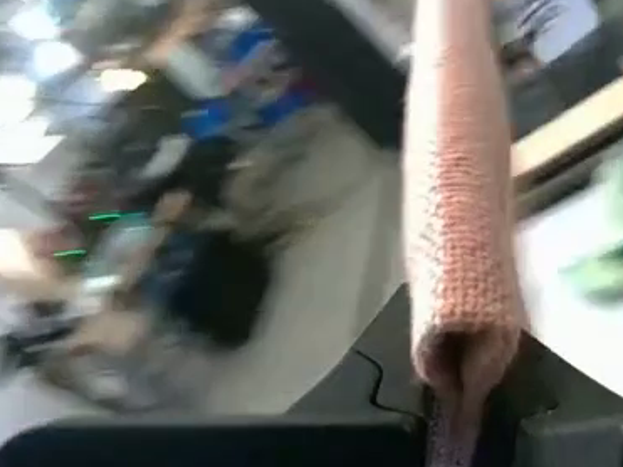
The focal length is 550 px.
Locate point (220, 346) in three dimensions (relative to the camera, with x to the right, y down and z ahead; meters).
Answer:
(-0.605, 0.776, 3.889)

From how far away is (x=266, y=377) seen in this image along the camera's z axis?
313.8 centimetres

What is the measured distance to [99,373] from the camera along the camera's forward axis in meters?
3.679

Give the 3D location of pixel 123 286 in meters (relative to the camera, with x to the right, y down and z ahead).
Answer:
(-1.188, 0.336, 3.702)

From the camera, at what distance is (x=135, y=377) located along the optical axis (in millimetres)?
3672

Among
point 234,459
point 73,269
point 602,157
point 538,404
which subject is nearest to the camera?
point 234,459

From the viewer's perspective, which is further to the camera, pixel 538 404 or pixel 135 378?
pixel 135 378

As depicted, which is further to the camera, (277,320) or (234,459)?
(277,320)

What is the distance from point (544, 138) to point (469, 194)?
723 millimetres

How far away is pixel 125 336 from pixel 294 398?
142.5 cm

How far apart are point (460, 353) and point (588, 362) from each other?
468 mm

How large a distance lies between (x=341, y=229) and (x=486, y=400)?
3.556 m

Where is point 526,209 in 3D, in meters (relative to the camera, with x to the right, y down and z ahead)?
(0.274, -0.031, 0.662)

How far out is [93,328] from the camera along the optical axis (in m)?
3.600

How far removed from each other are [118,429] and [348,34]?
365.6 centimetres

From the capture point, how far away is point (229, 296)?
3.617 m

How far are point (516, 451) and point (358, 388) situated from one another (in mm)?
19

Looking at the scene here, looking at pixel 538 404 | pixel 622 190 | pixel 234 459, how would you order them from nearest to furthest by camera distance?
pixel 234 459 → pixel 538 404 → pixel 622 190

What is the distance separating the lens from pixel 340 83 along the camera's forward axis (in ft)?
11.693

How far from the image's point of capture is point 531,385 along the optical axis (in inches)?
2.46

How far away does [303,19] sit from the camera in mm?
3419

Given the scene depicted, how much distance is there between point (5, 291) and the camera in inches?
150.82

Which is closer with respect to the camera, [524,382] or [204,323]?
[524,382]
